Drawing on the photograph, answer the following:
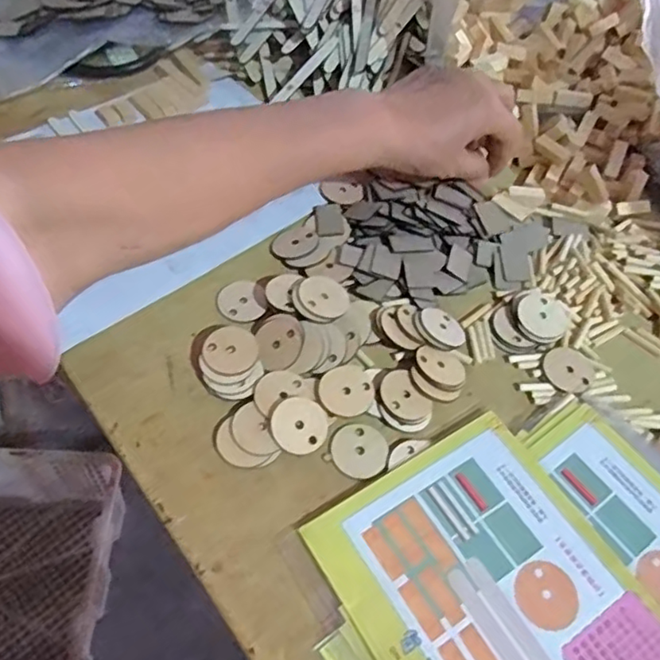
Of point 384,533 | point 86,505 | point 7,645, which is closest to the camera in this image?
point 384,533

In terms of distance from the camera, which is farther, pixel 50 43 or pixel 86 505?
pixel 86 505

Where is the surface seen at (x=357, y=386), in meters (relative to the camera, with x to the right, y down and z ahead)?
(0.017, 0.036, 0.377)

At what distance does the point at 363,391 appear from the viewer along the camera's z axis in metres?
0.38

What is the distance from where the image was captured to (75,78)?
20.72 inches

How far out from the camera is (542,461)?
0.36 metres

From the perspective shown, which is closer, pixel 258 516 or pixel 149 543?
pixel 258 516

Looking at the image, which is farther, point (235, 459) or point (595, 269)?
point (595, 269)

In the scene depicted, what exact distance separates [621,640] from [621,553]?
0.05m

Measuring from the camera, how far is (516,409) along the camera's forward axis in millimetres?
388

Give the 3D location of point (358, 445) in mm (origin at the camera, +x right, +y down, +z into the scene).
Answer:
(17, 71, 365)

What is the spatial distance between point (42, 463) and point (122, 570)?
23.4cm

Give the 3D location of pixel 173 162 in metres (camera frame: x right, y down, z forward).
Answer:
(-0.083, -0.089, 0.315)

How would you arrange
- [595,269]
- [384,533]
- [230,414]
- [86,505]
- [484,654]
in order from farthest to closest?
[86,505] → [595,269] → [230,414] → [384,533] → [484,654]

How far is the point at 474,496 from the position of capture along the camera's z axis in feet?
1.13

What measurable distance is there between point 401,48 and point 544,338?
0.962ft

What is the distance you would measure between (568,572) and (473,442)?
0.09m

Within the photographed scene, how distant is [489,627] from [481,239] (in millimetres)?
271

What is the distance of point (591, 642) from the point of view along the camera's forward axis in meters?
0.30

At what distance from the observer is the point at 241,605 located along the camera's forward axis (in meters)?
0.31

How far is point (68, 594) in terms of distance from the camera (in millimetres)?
989

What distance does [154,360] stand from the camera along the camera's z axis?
386 mm

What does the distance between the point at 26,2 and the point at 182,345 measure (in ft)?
1.41
